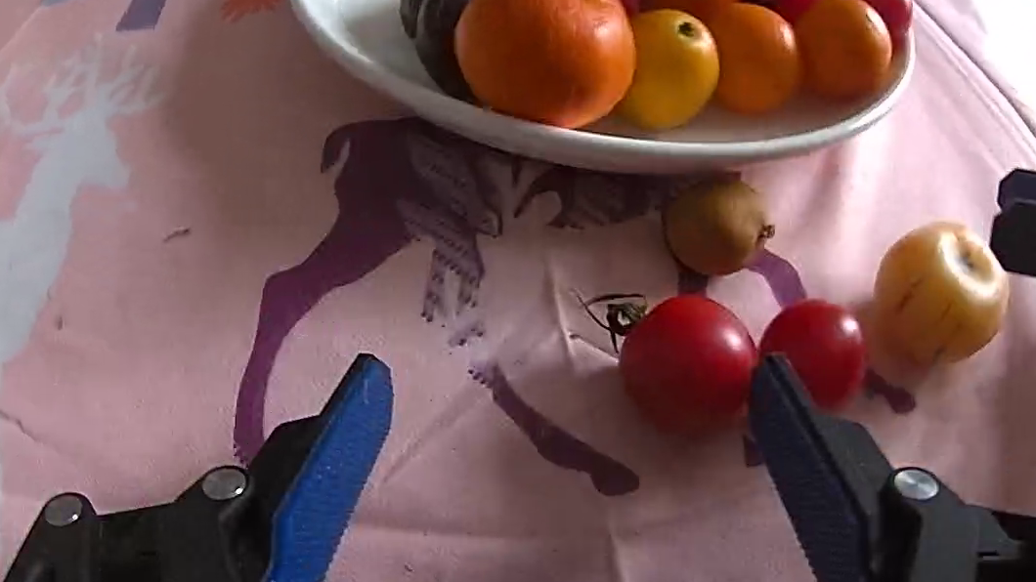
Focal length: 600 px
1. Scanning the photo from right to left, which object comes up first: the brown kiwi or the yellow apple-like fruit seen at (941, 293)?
the yellow apple-like fruit
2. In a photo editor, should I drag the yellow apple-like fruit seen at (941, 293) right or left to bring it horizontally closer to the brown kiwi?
left
